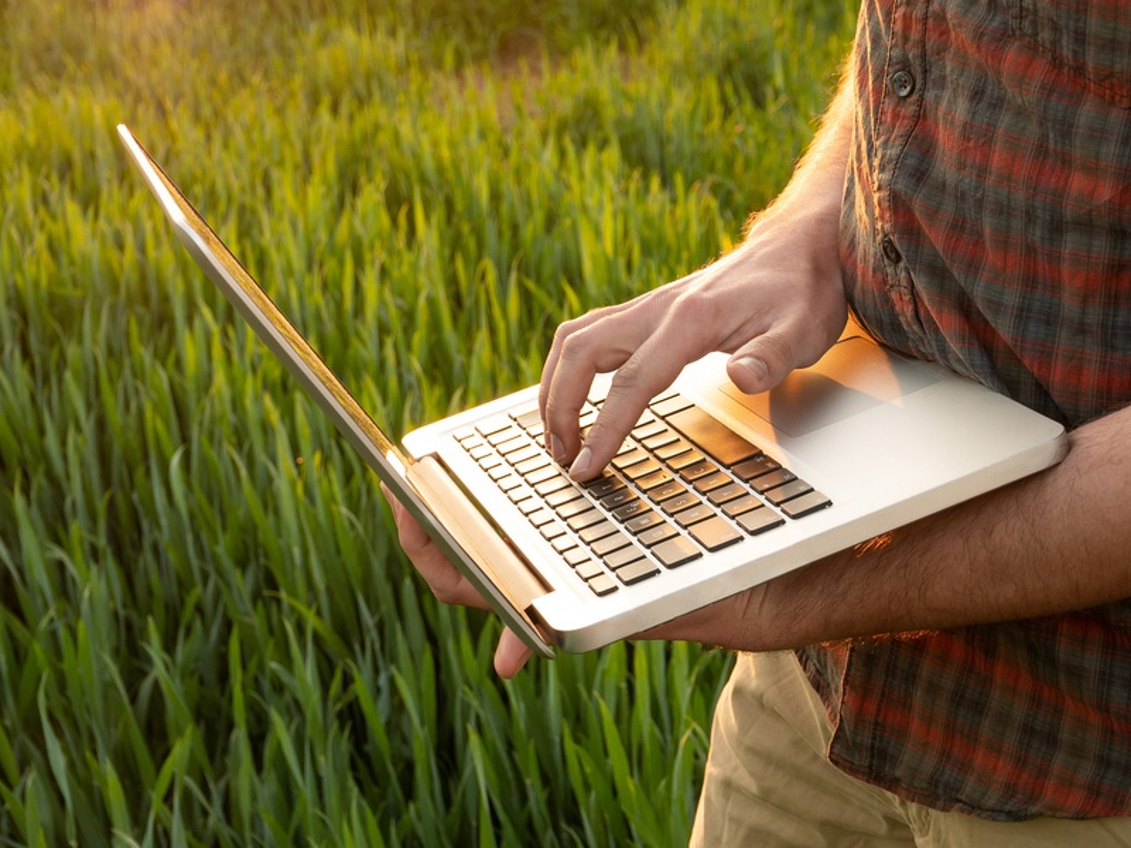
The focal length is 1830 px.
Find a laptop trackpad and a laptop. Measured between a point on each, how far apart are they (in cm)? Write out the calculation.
Laptop trackpad: pixel (834, 387), depth ≈ 77.8 cm
Laptop: pixel (669, 472), depth ≈ 75.3 cm
Offset in the image plane ≈ 8.0 cm
Depth offset = 77.8 - 75.3 = 2.5 cm
Straight-line distance = sqrt(offset in the image plane^2 + depth offset^2) = sqrt(8.0^2 + 2.5^2) = 8.4 cm
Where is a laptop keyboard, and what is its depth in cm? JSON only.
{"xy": [642, 491], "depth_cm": 74.4}
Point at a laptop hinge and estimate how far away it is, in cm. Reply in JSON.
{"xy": [484, 553], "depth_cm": 74.8}
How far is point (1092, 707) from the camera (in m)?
0.71
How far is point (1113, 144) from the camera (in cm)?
64.8
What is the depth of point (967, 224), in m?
0.71
